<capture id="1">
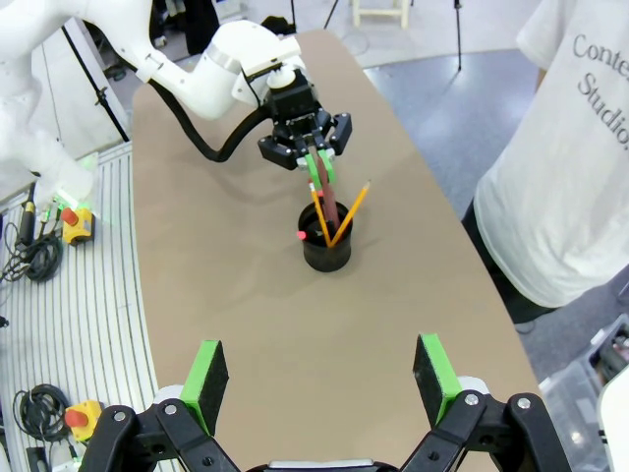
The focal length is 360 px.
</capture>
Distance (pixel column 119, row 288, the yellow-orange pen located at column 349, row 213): 58.6 centimetres
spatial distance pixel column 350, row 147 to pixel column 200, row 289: 40.7 centimetres
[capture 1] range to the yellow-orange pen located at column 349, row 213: 52.1 centimetres
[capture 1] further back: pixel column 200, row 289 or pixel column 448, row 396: pixel column 200, row 289
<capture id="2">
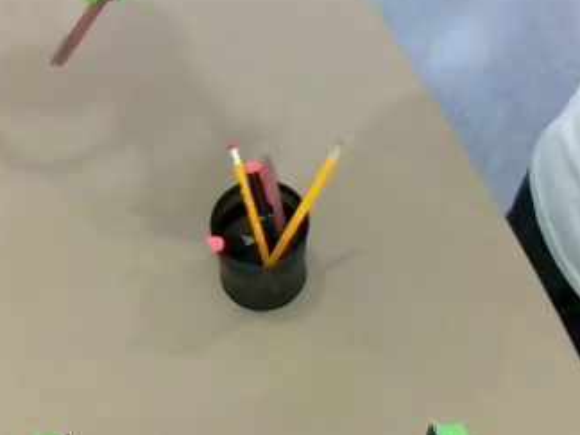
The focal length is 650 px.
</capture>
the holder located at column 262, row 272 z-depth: 53.2 centimetres
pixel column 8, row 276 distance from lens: 61.6 centimetres
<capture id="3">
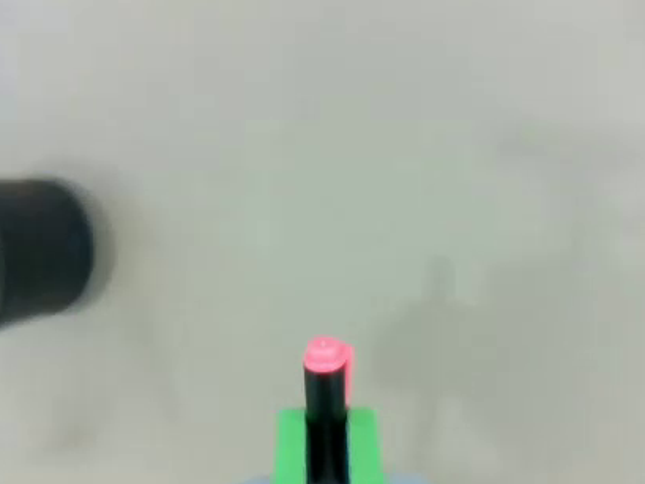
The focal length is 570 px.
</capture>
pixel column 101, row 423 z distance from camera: 32.1 centimetres
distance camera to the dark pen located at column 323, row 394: 12.5 centimetres
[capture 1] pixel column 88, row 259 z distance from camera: 80.3 centimetres
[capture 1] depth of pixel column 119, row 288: 76.0 centimetres
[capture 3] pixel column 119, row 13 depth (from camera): 29.6 centimetres
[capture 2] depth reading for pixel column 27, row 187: 66.7 centimetres
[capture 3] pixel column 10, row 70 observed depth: 31.2 centimetres
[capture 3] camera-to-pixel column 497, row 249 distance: 27.6 centimetres
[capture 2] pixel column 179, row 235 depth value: 63.8 centimetres
